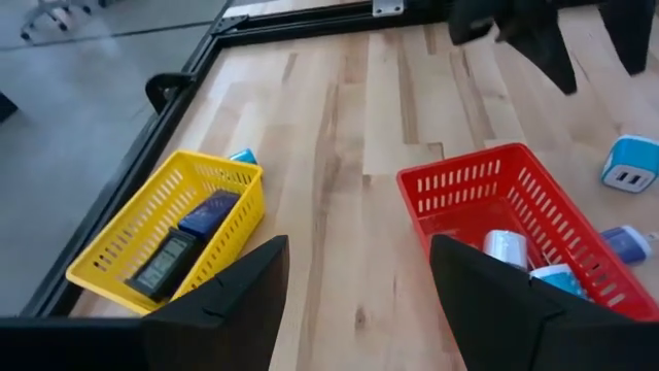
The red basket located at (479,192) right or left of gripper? right
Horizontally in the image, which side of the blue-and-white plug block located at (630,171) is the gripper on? left
